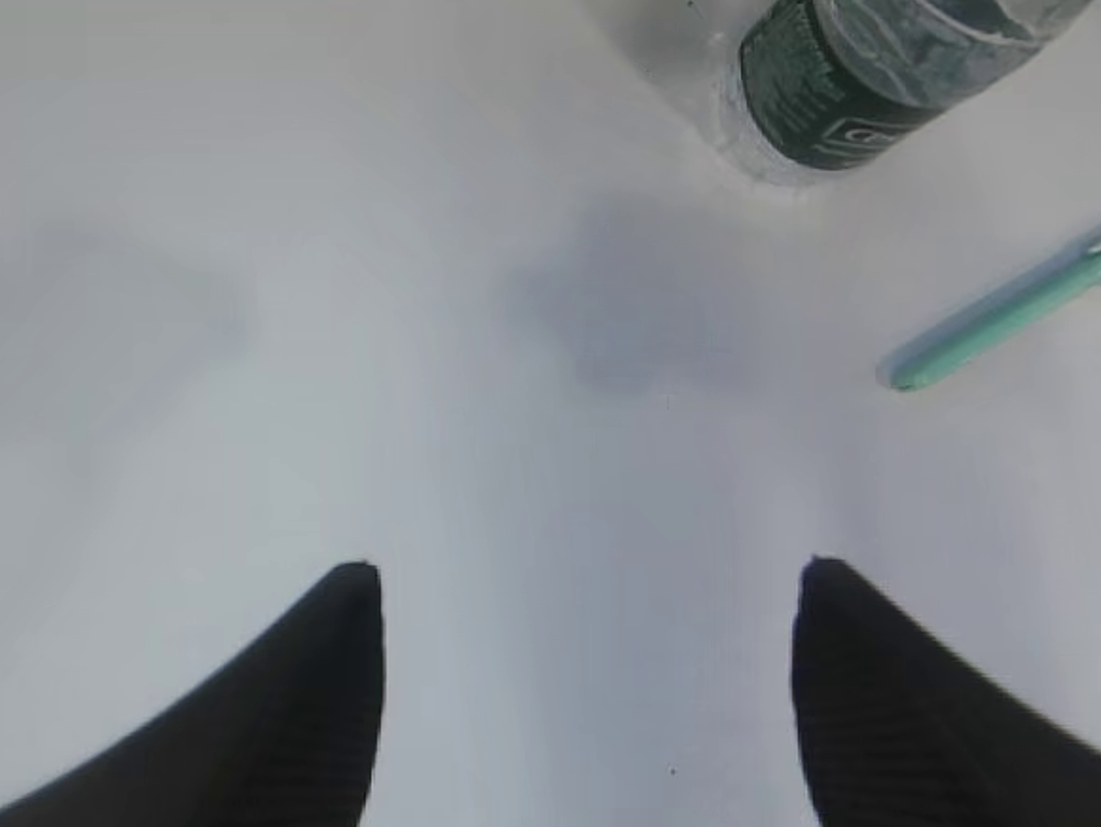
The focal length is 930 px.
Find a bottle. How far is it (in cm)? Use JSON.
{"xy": [872, 44], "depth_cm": 23.8}
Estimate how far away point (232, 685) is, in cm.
8.7
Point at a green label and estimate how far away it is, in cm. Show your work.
Position in the image: (819, 114)
Edge pixels: (762, 19), (879, 154)
Apparent span = √((879 − 762)² + (154 − 19)²) = 179 px
Physical span ≈ 5.4 cm
Distance from the camera = focal length × physical span ÷ apparent span = 930 × 5.4 ÷ 179 = 28.1 cm
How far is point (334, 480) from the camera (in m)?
0.29
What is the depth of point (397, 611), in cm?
29.1
